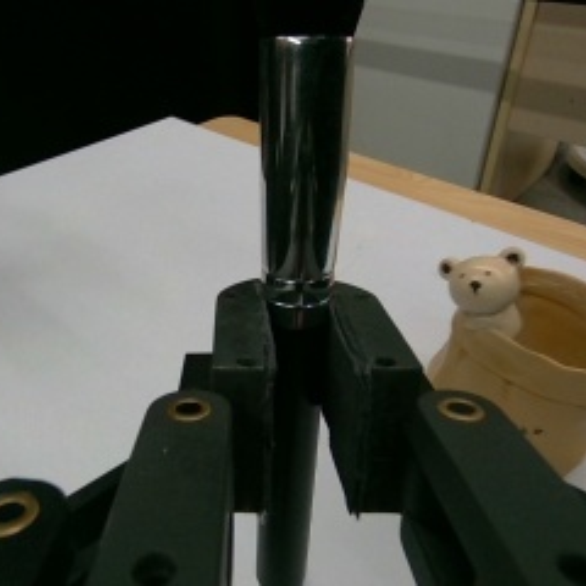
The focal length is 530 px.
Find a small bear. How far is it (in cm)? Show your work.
Position in the image: (482, 277)
Endpoints: (482, 257), (482, 328)
Size in the image = 328 - 257 = 71 px
True size ≈ 3.0 cm
Distance from the camera = focal length * true size / size in the image = 530 * 3.0 / 71 = 22.4 cm
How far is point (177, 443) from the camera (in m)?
0.06
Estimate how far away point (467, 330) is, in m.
0.23
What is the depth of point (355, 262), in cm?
40.4
